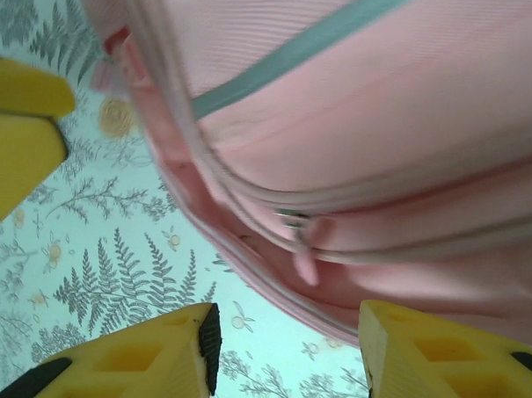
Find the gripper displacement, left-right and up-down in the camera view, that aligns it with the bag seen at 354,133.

right: 2.4 cm, up: 3.7 cm

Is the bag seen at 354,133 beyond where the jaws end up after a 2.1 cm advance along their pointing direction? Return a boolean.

true

